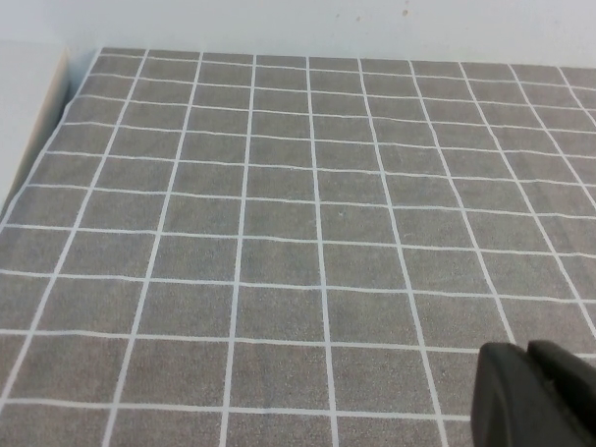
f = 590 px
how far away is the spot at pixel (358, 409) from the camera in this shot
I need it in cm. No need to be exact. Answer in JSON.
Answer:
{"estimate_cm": 28}
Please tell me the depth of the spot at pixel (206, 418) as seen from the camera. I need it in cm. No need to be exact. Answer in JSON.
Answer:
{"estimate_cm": 27}
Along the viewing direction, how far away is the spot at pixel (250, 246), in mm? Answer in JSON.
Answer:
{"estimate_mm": 365}
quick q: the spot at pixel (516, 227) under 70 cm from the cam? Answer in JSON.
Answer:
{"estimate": true}
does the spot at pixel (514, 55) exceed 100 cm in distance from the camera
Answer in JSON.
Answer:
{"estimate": false}
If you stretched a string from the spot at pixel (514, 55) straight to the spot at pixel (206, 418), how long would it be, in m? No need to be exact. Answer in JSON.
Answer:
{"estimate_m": 0.50}
